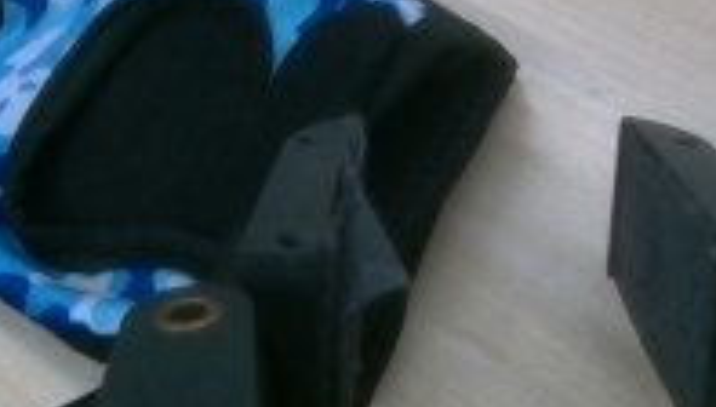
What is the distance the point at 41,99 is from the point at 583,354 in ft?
0.344

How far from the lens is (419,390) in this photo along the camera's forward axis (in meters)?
0.134

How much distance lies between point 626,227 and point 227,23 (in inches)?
3.11

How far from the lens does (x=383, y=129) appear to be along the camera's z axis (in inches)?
4.58

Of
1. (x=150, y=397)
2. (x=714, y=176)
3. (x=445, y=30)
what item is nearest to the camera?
(x=150, y=397)

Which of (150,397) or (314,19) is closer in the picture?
(150,397)

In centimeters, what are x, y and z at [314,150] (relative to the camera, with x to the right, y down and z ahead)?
(-0.5, -0.6, 8.9)

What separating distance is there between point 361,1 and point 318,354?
69mm

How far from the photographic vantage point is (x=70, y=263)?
124mm

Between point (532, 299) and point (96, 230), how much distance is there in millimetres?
70

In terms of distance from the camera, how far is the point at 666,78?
13.6cm

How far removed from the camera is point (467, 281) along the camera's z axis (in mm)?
137

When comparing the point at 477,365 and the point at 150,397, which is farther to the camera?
the point at 477,365

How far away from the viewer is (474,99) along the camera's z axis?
124 millimetres

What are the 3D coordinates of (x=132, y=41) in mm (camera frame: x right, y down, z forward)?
(-41, -30, 146)

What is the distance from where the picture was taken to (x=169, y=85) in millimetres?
136

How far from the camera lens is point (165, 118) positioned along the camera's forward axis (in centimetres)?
13.3

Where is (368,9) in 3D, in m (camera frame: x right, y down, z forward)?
(0.002, -0.031, 0.122)

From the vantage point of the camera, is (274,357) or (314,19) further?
(314,19)

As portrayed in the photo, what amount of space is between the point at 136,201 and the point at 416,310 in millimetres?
50

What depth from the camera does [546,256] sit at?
13.4 centimetres

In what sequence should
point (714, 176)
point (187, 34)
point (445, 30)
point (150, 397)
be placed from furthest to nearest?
1. point (187, 34)
2. point (445, 30)
3. point (714, 176)
4. point (150, 397)

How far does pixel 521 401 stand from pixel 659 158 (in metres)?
0.056
